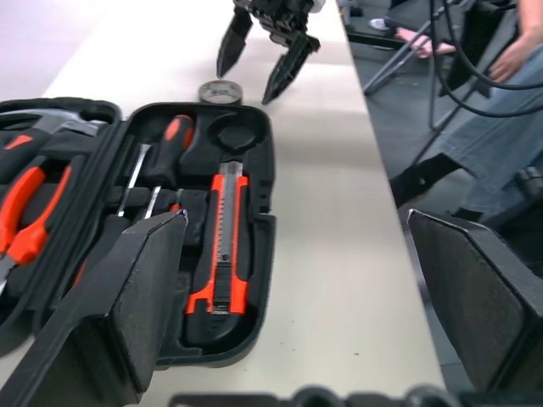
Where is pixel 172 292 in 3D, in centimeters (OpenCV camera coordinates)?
(-2.7, 2.4, 9.2)

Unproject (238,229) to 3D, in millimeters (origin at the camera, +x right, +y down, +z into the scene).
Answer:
(-24, 19, 251)

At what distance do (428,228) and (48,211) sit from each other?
261 millimetres

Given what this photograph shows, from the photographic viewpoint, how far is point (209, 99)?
36.5 centimetres

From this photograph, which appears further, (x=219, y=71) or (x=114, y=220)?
(x=219, y=71)

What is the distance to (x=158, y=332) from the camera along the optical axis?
0.258 feet

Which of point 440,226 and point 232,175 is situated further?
point 232,175

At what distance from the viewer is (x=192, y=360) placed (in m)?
0.190

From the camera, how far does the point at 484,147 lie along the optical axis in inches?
32.63

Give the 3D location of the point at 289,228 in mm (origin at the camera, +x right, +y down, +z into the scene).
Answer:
(15, 20, 280)

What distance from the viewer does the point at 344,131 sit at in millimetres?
361

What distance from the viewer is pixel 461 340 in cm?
7.6

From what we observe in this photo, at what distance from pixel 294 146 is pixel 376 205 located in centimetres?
10.2

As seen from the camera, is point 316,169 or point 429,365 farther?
point 316,169

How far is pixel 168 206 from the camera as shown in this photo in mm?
262

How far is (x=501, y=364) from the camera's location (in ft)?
0.210

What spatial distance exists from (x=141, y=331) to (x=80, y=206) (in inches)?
8.61

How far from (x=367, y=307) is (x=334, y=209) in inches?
3.54

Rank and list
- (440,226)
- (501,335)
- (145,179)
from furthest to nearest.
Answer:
(145,179), (440,226), (501,335)

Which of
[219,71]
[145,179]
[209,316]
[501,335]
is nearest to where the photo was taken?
[501,335]

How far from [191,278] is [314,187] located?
139 mm

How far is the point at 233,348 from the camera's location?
198 millimetres

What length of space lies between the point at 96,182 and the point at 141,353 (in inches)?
9.20
